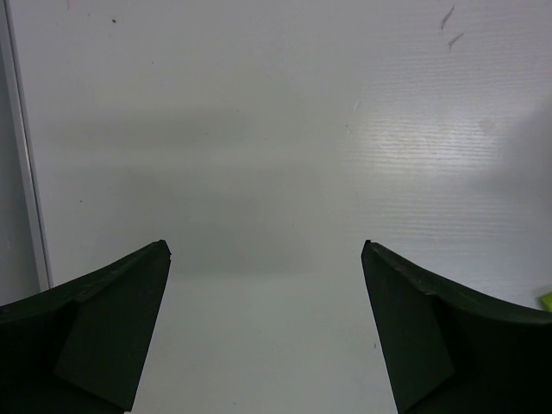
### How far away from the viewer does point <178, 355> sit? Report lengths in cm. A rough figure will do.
32 centimeters

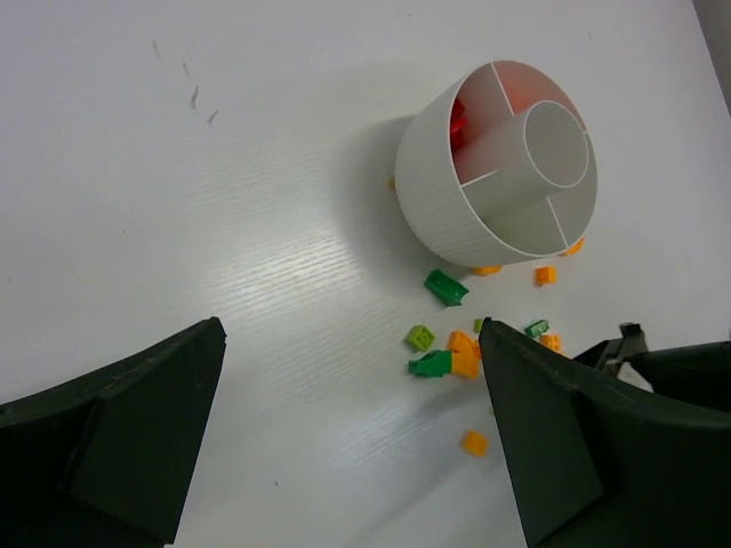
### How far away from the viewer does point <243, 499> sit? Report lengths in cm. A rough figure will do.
29 centimeters

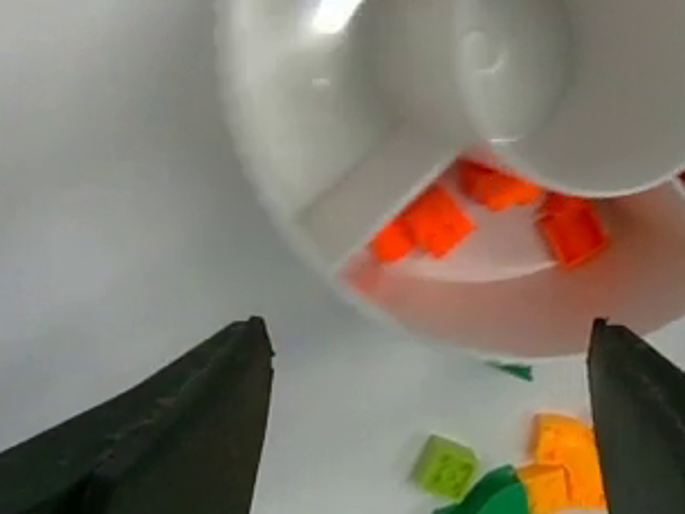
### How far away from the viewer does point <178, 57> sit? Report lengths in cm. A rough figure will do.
27 centimeters

